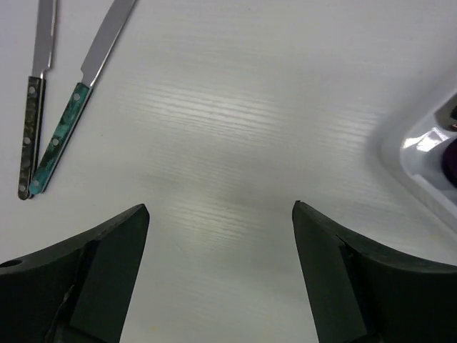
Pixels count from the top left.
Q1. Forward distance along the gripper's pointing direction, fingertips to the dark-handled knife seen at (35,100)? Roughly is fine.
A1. 13 cm

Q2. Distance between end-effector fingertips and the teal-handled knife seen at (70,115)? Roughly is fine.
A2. 18 cm

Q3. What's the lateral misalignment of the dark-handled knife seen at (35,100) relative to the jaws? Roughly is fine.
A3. 17 cm to the left

